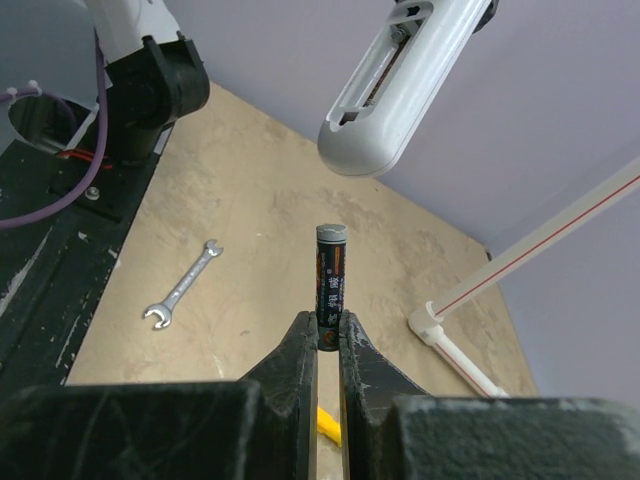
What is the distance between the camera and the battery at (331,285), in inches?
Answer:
5.5 inches
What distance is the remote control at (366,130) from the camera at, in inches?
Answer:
6.7 inches
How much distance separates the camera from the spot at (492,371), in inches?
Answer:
27.3 inches
